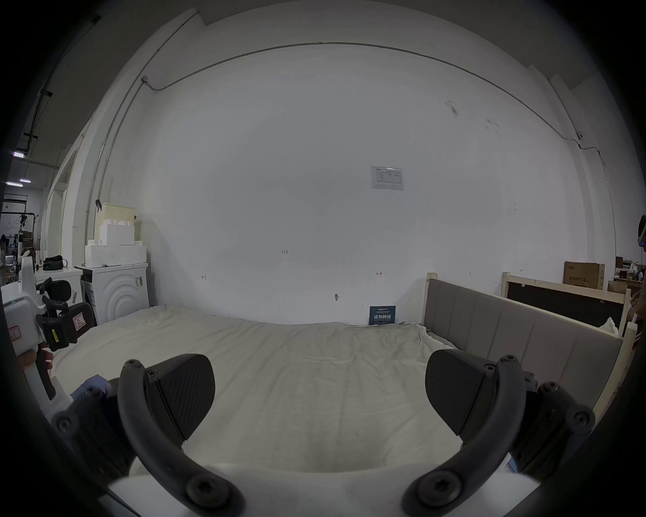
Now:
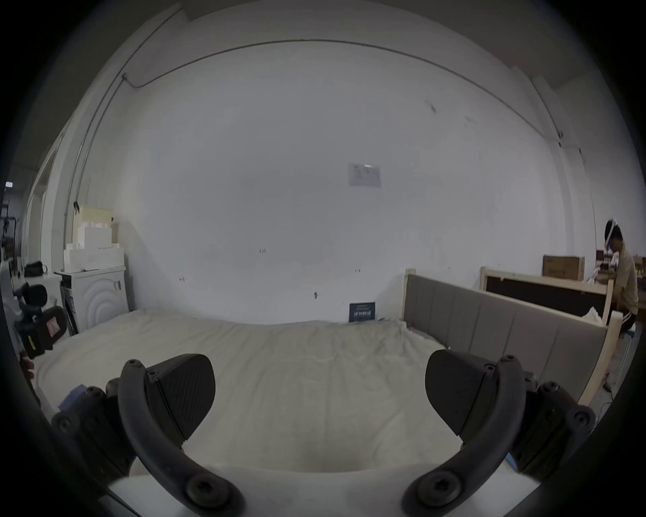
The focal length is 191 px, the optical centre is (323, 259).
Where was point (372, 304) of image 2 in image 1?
[393, 307]
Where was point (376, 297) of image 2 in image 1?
[397, 300]
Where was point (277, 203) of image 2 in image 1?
[300, 204]
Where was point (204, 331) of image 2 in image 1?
[224, 328]
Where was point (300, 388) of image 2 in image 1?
[317, 388]
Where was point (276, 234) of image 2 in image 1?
[298, 235]
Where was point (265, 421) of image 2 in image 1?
[279, 419]
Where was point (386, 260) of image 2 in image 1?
[407, 263]
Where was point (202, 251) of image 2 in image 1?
[224, 251]
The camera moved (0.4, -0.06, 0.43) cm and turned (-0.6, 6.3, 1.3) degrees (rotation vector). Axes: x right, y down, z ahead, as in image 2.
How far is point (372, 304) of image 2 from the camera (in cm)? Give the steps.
Same point in image 1: (393, 307)
Lens distortion: small
Without the rotation = (393, 307) rotated by (0.6, -6.3, -1.3) degrees = (371, 302)
Disparity in y = 302 - 304 = -2 px, too small to triangulate
Depth: about 122.5 cm
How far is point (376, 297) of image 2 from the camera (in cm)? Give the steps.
Same point in image 1: (397, 300)
Lens distortion: small
Without the rotation = (397, 300) rotated by (0.6, -6.3, -1.3) degrees = (374, 295)
Disparity in x = 374 - 376 = -2 px, too small to triangulate
Depth: about 122.5 cm
